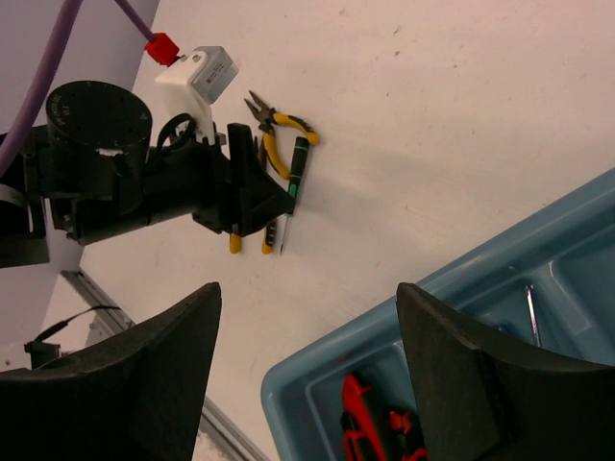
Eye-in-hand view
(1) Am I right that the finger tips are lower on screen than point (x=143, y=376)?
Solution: no
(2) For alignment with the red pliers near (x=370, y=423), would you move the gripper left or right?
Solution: right
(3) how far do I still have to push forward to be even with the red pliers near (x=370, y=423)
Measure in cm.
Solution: 1.2
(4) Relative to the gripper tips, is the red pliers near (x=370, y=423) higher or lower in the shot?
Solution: lower
